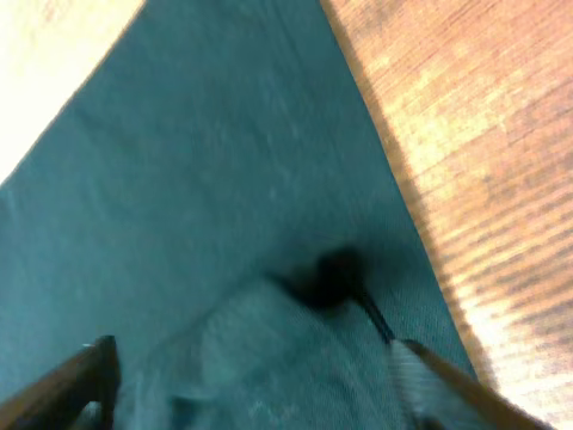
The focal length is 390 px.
Tell me if the point at (296,323) is farther away than the point at (404,375).
Answer: Yes.
Tell me how far into the scene the point at (418,352) sits, measured from the camera.
Answer: 8.6 cm.
Is the point at (11,278) more distant from the camera than 60 cm?
Answer: No.
distance from camera to the point at (500,139)?
Answer: 11.5 cm.
Please verify whether the lens is less than 5.5 cm from the point at (530,379).
Answer: No.
Depth to the point at (438,309), please.
Answer: 12.5 cm.
